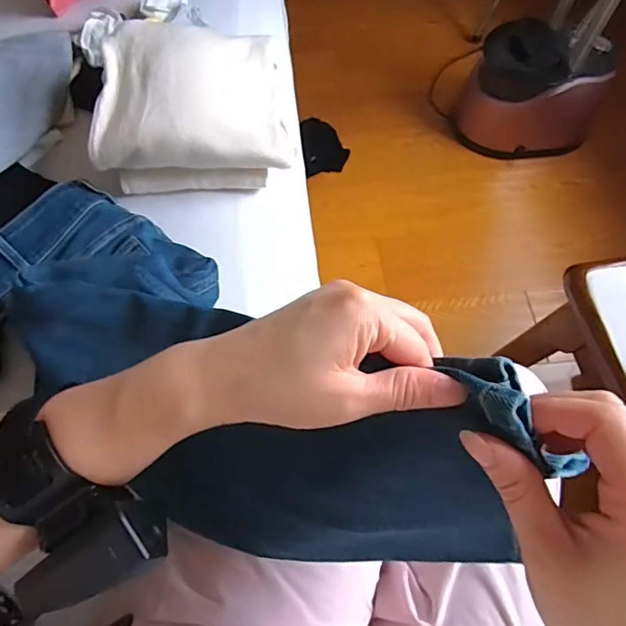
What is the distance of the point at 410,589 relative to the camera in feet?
1.388

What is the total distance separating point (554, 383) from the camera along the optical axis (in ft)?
3.305

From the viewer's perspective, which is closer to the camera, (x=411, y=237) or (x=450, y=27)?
(x=411, y=237)

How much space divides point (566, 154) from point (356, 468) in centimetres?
117.0

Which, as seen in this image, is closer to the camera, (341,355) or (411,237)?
(341,355)

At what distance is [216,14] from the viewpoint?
27.72 inches

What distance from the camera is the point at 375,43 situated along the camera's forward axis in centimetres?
133.2

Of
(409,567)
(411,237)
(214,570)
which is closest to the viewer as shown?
(214,570)

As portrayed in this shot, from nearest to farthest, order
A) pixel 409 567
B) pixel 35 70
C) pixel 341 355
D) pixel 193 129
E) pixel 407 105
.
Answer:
pixel 341 355 < pixel 409 567 < pixel 193 129 < pixel 35 70 < pixel 407 105

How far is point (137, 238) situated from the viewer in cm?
52.7

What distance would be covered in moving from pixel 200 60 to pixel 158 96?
0.232 ft

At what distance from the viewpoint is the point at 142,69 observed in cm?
53.2

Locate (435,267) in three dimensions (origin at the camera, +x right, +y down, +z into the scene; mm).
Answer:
(261, -100, 1061)

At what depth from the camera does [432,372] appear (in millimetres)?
226

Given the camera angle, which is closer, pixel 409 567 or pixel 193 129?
pixel 409 567

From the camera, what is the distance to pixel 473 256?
3.476ft

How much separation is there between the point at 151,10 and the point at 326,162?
61.0 cm

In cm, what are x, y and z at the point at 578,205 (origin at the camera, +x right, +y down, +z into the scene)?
(61.7, -25.3, 116.0)

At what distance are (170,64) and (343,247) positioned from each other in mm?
642

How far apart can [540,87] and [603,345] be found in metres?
0.733

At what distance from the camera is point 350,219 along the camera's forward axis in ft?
3.703

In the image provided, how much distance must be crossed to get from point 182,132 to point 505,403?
0.454m

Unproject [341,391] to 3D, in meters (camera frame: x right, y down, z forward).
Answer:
(0.012, 0.034, 0.214)
